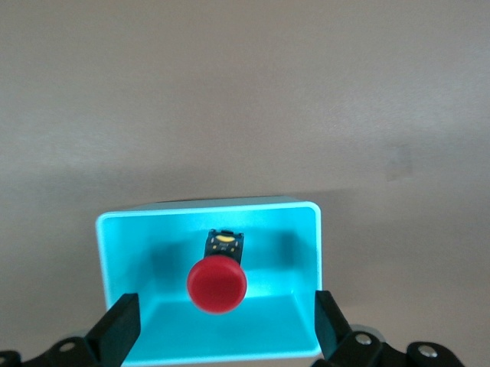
Input: Tell me how far the end effector's fingertips are from the cyan bin at pixel (207, 209).
Output: 0.055 m.
Input: Tell me how far the end effector's fingertips are from the red button at pixel (217, 284).
Output: 0.020 m.
